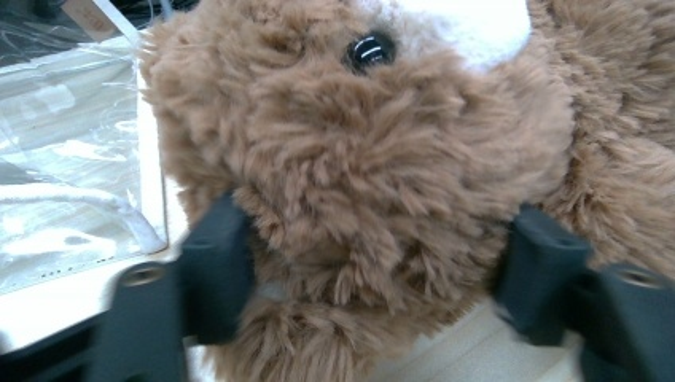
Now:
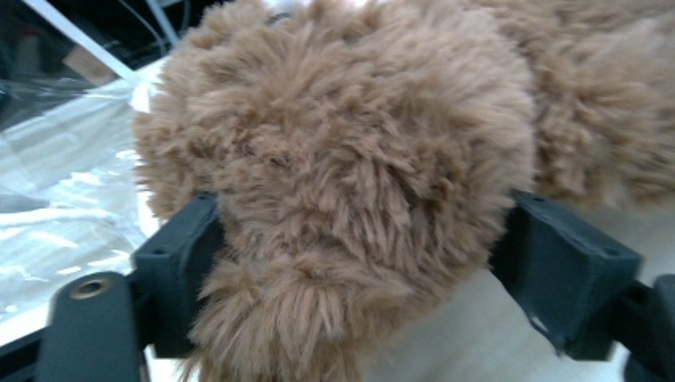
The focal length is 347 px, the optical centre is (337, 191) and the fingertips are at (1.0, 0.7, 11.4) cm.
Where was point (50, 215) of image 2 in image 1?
[47, 192]
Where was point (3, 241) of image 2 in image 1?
out of view
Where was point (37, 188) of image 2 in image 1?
[18, 148]
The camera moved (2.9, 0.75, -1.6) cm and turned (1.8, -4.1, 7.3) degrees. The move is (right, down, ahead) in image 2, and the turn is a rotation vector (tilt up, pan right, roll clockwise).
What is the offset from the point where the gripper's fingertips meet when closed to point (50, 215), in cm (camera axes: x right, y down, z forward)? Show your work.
Match in image 1: (47, 192)
Lens distortion: small
With the camera's turn undone = (47, 192) rotated by (-1.8, 4.1, -7.3) degrees = (89, 236)
Parallax in x = 89 − 50 = 39 px
Pixels from centre = 89 − 337 = -248 px
Depth = (focal length × move right − pixels from centre × move ahead) / parallax = (347 × 2.9 − (-248) × (-1.6)) / 39 = (1006.3 − 396.8) / 39 = 609.5 / 39 = 15.6 cm
Right of the camera ≈ -13.1 cm
Down from the camera ≈ 1.1 cm
Offset = (right, down, depth) − fingertips = (-13.1, 1.1, 15.6) − (1.0, 0.7, 11.4) = (-14.1, 0.4, 4.2) cm
Between the fingers? no
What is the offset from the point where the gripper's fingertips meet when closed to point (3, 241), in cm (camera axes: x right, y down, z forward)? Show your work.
Match in image 1: out of view, so can't triangulate
Depth by eye ≈ 22.1 cm
Right of the camera ≈ -21.5 cm
Down from the camera ≈ 3.2 cm
Offset = (right, down, depth) − fingertips = (-21.5, 3.2, 22.1) − (1.0, 0.7, 11.4) = (-22.5, 2.5, 10.7) cm
Between the fingers? no
